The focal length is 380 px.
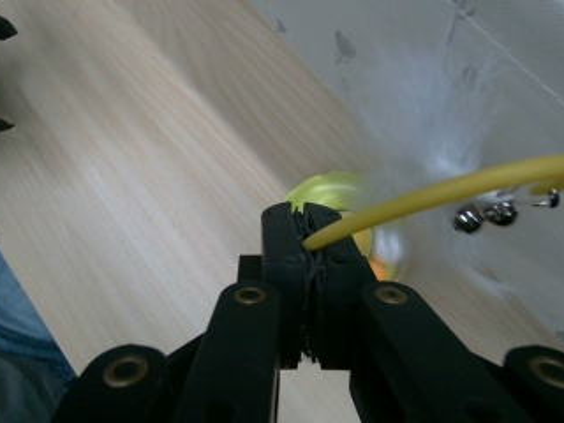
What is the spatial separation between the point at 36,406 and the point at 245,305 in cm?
35.4

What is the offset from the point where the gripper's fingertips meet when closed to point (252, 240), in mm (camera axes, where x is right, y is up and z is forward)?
(-27, -17, 201)

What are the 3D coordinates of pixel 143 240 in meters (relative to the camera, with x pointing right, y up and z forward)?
(-0.119, -0.025, 0.324)

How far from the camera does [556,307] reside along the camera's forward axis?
0.790 feet

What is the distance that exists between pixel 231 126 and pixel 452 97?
0.19 meters

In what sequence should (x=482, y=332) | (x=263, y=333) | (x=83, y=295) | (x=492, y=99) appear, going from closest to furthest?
(x=263, y=333), (x=492, y=99), (x=482, y=332), (x=83, y=295)

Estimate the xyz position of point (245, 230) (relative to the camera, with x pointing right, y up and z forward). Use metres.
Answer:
(-0.030, -0.015, 0.315)

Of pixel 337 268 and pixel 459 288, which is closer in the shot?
pixel 337 268

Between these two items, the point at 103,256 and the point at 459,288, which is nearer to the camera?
the point at 459,288

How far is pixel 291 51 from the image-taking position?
1.077 ft

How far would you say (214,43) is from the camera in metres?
0.34

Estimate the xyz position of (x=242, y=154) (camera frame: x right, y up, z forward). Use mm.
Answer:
(-34, 49, 324)

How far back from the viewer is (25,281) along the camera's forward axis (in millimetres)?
332

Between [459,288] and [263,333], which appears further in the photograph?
[459,288]

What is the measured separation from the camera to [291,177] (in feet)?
1.04

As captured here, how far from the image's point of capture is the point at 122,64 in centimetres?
34.8

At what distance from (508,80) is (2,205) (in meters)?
0.40

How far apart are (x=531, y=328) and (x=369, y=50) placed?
0.23 m

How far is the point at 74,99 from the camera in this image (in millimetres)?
349

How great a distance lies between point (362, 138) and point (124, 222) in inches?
8.45

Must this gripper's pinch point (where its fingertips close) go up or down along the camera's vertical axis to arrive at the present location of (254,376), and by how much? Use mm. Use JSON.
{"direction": "down", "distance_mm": 17}

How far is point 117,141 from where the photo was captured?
0.34 meters

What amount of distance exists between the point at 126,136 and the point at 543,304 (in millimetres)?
344

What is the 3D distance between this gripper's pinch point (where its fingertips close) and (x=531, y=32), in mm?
97

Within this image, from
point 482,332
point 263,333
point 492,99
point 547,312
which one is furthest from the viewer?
point 482,332

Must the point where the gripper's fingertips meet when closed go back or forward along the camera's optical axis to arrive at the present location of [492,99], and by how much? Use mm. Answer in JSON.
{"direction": "forward", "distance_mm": 43}

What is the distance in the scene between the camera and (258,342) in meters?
0.06
